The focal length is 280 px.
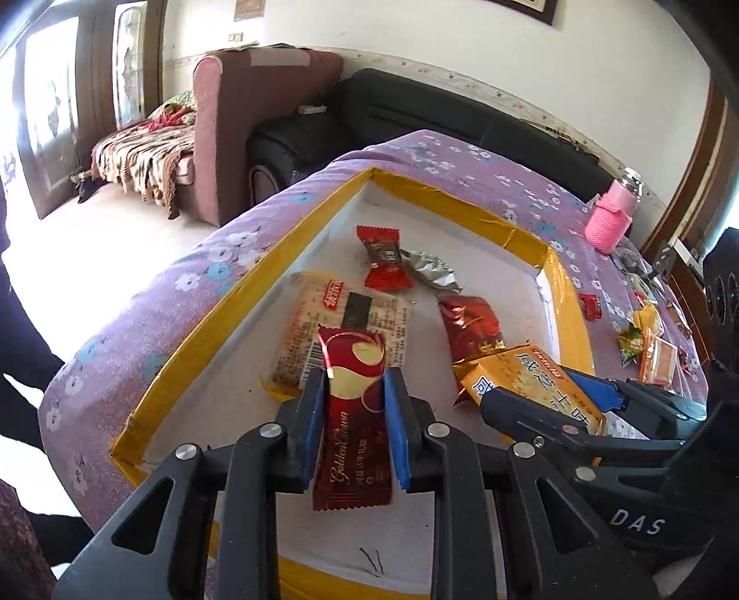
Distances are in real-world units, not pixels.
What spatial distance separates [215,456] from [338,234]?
197 millimetres

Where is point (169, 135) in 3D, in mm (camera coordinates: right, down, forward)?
(-1209, -1085, 1312)

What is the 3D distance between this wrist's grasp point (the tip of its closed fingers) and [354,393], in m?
0.019

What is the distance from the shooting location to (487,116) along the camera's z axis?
1144mm

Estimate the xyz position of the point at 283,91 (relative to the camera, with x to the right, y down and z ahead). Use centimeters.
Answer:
(-35.2, -103.4, 107.8)

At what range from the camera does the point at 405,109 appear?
1264 mm

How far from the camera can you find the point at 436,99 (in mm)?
1194

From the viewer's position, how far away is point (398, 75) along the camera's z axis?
1.255 metres

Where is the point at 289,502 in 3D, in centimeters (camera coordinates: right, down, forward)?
(-3.1, 9.3, 10.6)

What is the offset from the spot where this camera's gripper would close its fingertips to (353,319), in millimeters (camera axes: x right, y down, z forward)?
(-1, -25, 34)

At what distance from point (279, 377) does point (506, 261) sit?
0.849 ft

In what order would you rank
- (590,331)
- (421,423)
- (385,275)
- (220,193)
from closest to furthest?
(421,423), (385,275), (590,331), (220,193)

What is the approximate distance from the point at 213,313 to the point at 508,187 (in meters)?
0.557

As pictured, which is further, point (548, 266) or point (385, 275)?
point (548, 266)

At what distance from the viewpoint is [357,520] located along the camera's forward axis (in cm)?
10.6

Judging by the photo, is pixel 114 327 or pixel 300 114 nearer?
pixel 114 327

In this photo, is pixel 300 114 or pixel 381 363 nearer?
pixel 381 363

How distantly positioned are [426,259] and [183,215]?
5.370 ft

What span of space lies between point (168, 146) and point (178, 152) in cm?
19.7

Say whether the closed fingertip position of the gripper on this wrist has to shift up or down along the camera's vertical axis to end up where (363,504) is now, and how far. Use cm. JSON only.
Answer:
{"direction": "down", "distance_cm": 4.6}

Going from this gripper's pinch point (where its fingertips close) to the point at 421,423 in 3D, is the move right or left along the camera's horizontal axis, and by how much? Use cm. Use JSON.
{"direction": "right", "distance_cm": 2.2}

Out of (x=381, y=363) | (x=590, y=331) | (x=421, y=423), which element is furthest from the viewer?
(x=590, y=331)

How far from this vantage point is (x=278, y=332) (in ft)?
0.537

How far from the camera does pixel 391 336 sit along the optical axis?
16.3 centimetres

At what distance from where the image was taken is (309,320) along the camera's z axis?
158mm

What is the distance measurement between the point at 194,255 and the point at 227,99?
110.2 centimetres

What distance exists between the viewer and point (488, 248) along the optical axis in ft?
0.910
